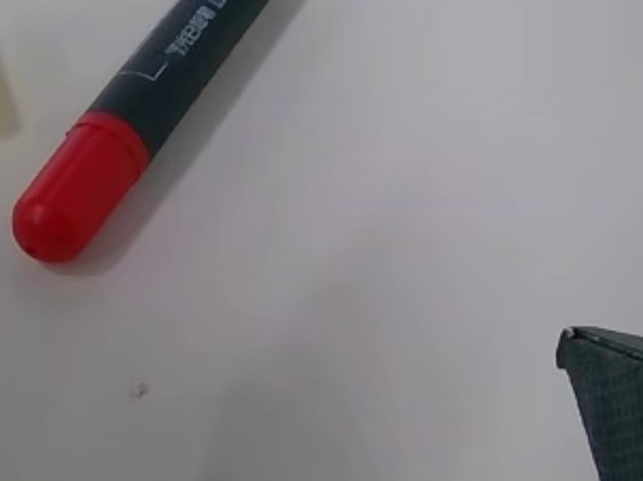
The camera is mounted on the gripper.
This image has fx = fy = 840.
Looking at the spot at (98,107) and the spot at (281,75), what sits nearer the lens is the spot at (98,107).
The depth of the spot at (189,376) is 15.1 cm.
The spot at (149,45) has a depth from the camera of 19.6 cm.
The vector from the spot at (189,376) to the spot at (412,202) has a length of 6.6 cm.
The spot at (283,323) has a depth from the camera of 16.2 cm.
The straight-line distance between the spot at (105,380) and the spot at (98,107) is 6.4 cm.
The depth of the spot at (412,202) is 18.8 cm.
